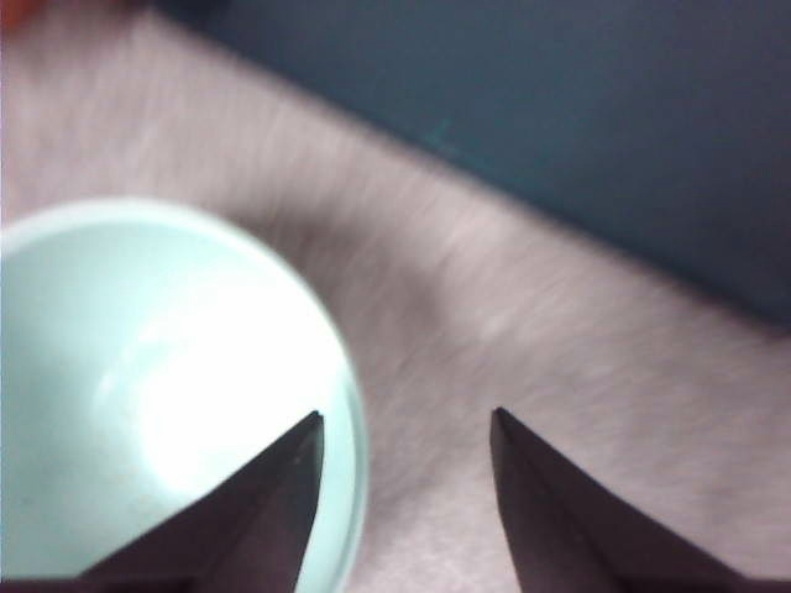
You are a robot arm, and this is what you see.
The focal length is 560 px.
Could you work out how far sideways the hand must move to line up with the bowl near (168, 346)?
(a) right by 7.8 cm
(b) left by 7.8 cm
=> (b)
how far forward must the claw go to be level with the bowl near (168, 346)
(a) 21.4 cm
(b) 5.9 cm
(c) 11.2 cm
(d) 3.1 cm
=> (b)
